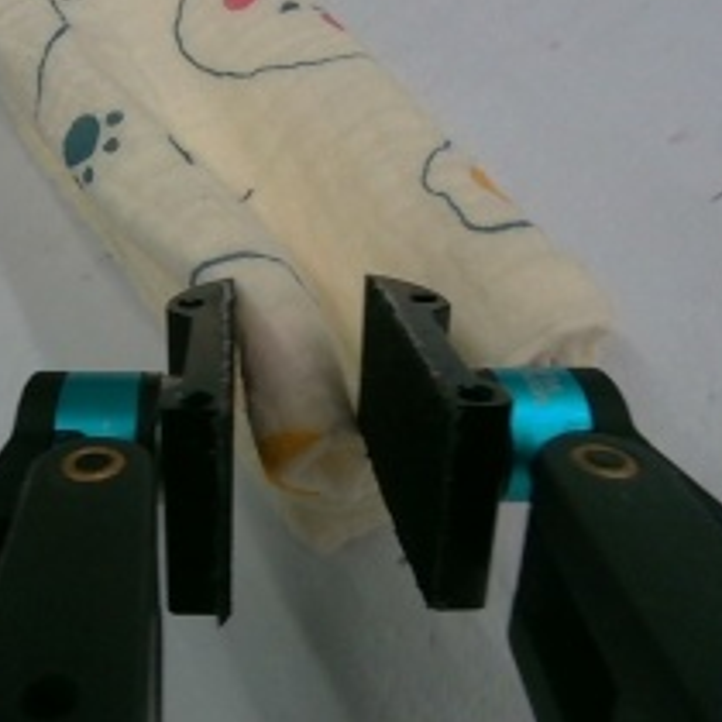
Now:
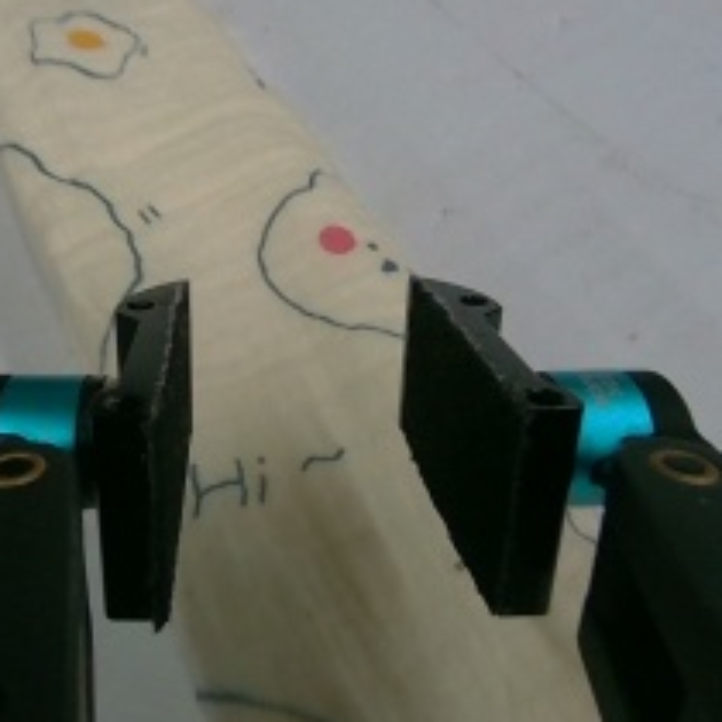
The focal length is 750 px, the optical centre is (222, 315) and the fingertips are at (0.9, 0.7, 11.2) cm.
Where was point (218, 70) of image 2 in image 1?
out of view
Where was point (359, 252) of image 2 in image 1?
[260, 3]
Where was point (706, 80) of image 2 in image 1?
out of view
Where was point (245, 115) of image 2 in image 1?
out of view
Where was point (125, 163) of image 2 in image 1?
out of view
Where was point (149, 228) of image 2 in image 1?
[71, 3]
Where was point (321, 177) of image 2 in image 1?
out of view
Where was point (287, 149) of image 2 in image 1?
out of view
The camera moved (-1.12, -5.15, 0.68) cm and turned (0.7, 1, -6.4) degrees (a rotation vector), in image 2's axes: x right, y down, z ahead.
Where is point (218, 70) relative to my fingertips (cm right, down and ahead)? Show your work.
Match in image 1: out of view, so can't triangulate
Depth by eye ≈ 21.1 cm
Right of the camera = (x - centre x) · depth / focal length = (218 - 222) · 21.1 / 750 = -0.1 cm
Down from the camera = (y - centre y) · depth / focal length = (70 - 315) · 21.1 / 750 = -6.9 cm
Offset = (right, down, depth) - fingertips = (-0.1, -6.9, 21.1) - (0.9, 0.7, 11.2) = (-1.0, -7.6, 9.9) cm
Would closing now pinch that exact spot? no
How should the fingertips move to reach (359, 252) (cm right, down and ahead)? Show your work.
Match in image 1: (260, 3)
Lens distortion: small
Corrected for the turn = (260, 3) rotated by (-0.7, -1, 6.4) degrees = (281, 19)
Shift in y = 19 - 252 = -233 px
Pixels from centre = 19 - 315 = -296 px
Depth = (focal length · move down - pixels from centre · move ahead) / shift = (750 · (-5.15) - (-296) · 0.68) / (-233) = (-3862.5 - (-201.28)) / (-233) = -3661.22 / (-233) = 15.7 cm
Right of the camera = (x - centre x) · depth / focal length = (359 - 222) · 15.7 / 750 = 2.9 cm
Down from the camera = (y - centre y) · depth / focal length = (252 - 315) · 15.7 / 750 = -1.3 cm
Offset = (right, down, depth) - fingertips = (2.9, -1.3, 15.7) - (0.9, 0.7, 11.2) = (2.0, -2.0, 4.5) cm
Would closing now pinch that exact spot? no
